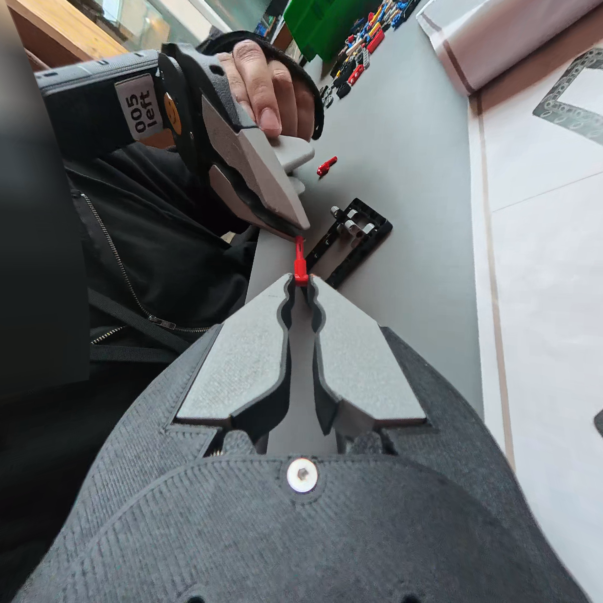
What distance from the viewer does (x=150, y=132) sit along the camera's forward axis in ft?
0.654

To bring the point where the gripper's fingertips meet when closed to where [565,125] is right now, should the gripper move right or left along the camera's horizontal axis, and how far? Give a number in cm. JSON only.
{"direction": "right", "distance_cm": 11.9}

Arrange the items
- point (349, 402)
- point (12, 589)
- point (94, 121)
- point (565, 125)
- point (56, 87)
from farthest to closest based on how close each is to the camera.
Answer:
point (12, 589)
point (94, 121)
point (56, 87)
point (565, 125)
point (349, 402)

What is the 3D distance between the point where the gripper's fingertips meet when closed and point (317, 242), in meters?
0.095

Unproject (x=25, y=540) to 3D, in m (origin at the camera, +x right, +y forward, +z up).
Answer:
(-0.233, 0.214, -0.202)

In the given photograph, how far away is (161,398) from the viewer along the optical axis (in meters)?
0.069

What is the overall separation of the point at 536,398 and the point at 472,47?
0.179 metres

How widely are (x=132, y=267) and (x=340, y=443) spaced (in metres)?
0.313

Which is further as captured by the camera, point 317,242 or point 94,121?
point 317,242

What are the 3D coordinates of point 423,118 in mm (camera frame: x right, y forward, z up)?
(97, 202, 146)

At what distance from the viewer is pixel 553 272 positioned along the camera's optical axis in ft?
0.320

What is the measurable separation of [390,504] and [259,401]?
0.036m

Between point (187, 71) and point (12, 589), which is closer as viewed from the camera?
point (187, 71)

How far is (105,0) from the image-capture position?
3176 millimetres

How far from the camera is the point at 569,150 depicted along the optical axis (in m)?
0.109

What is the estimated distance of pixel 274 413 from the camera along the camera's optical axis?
0.072 metres

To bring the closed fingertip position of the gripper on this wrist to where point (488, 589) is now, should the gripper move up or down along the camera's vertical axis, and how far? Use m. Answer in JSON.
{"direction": "down", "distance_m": 0.057}

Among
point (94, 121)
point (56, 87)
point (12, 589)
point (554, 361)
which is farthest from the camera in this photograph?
point (12, 589)

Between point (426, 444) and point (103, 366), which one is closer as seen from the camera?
point (426, 444)

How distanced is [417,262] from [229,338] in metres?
0.120

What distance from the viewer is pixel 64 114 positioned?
15.1 centimetres

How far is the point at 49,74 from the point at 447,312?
0.261m

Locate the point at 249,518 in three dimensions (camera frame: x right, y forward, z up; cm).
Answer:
(-0.9, 4.4, -3.8)

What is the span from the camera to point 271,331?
0.303ft

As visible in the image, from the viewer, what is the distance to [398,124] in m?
0.225

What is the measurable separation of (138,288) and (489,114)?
0.363m

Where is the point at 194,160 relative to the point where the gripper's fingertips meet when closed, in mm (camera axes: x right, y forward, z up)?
(-83, 44, 96)
